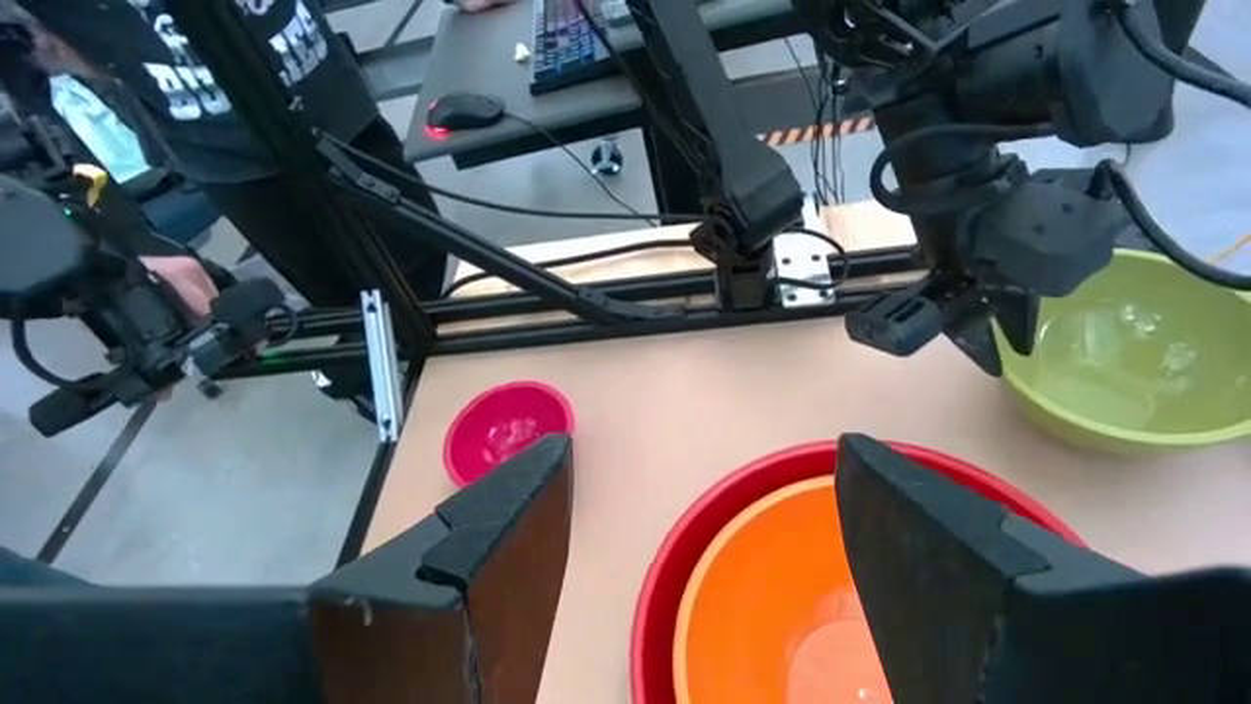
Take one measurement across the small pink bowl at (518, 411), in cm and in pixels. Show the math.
Physical span ~ 11.7 cm
Opposite edges: (445, 454), (562, 395)
Span in the image = sqrt((562 - 445)**2 + (454 - 395)**2) = 131 px
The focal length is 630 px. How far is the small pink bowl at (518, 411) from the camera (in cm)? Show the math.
Distance from the camera = focal length * physical span / span in the image = 630 * 11.7 / 131 = 56.3 cm
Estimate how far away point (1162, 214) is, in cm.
183.9
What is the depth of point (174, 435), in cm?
208.8
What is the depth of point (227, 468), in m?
1.934
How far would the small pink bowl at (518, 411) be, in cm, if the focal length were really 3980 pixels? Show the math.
Distance from the camera = focal length * physical span / span in the image = 3980 * 11.7 / 131 = 355.5 cm
